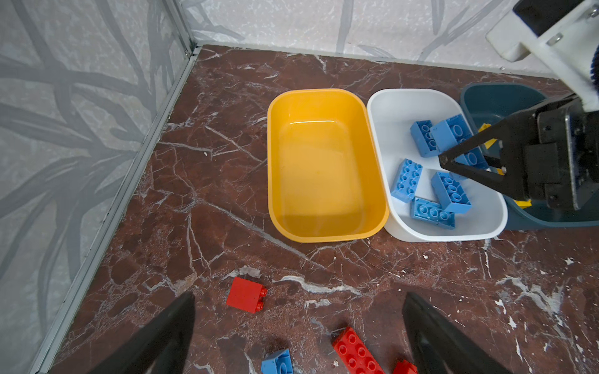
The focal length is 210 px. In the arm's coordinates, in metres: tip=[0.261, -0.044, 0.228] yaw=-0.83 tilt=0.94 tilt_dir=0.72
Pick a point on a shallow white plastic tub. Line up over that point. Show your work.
Shallow white plastic tub: pixel (398, 107)
Where the gripper would land: (292, 303)
Error right in the image ~ 0.195 m
Error up in the image ~ 0.300 m
Image right, in the arm's axes = (cos(yaw), sin(yaw)) = (cos(-0.83), sin(-0.83)) = (0.675, -0.738)
Image up, in the arm's axes = (-sin(yaw), cos(yaw)) = (0.738, 0.675)
Move = error right * image right + error up * image up = 0.195 * (0.675, -0.738) + 0.300 * (0.738, 0.675) = (0.353, 0.059) m
Target = tip + move = (0.261, -0.044) + (0.353, 0.059) = (0.614, 0.015) m
Distance to move = sqrt(0.353**2 + 0.059**2) = 0.358 m
Lined up before moving (within 0.02 m)? 0.358 >= 0.02, so no
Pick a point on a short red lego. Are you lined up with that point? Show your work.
Short red lego: pixel (246, 294)
Where the gripper would land: (292, 303)
Error right in the image ~ -0.058 m
Error up in the image ~ 0.011 m
Image right, in the arm's axes = (cos(yaw), sin(yaw)) = (cos(-0.83), sin(-0.83)) = (0.675, -0.738)
Image up, in the arm's axes = (-sin(yaw), cos(yaw)) = (0.738, 0.675)
Move = error right * image right + error up * image up = -0.058 * (0.675, -0.738) + 0.011 * (0.738, 0.675) = (-0.031, 0.050) m
Target = tip + move = (0.261, -0.044) + (-0.031, 0.050) = (0.230, 0.006) m
Distance to move = sqrt((-0.031)**2 + 0.050**2) = 0.059 m
Lined up (within 0.02 m)? 0.059 >= 0.02, so no
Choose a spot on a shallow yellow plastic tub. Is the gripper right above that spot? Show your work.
Shallow yellow plastic tub: pixel (327, 204)
Where the gripper would land: (292, 303)
Error right in the image ~ 0.058 m
Error up in the image ~ 0.134 m
Image right, in the arm's axes = (cos(yaw), sin(yaw)) = (cos(-0.83), sin(-0.83)) = (0.675, -0.738)
Image up, in the arm's axes = (-sin(yaw), cos(yaw)) = (0.738, 0.675)
Move = error right * image right + error up * image up = 0.058 * (0.675, -0.738) + 0.134 * (0.738, 0.675) = (0.138, 0.048) m
Target = tip + move = (0.261, -0.044) + (0.138, 0.048) = (0.399, 0.004) m
Distance to move = sqrt(0.138**2 + 0.048**2) = 0.146 m
Lined up (within 0.02 m)? 0.146 >= 0.02, so no
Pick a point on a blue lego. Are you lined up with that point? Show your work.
Blue lego: pixel (427, 211)
Where the gripper would land: (292, 303)
Error right in the image ~ 0.212 m
Error up in the image ~ 0.119 m
Image right, in the arm's axes = (cos(yaw), sin(yaw)) = (cos(-0.83), sin(-0.83)) = (0.675, -0.738)
Image up, in the arm's axes = (-sin(yaw), cos(yaw)) = (0.738, 0.675)
Move = error right * image right + error up * image up = 0.212 * (0.675, -0.738) + 0.119 * (0.738, 0.675) = (0.231, -0.076) m
Target = tip + move = (0.261, -0.044) + (0.231, -0.076) = (0.492, -0.120) m
Distance to move = sqrt(0.231**2 + (-0.076)**2) = 0.243 m
Lined up (within 0.02 m)? 0.243 >= 0.02, so no
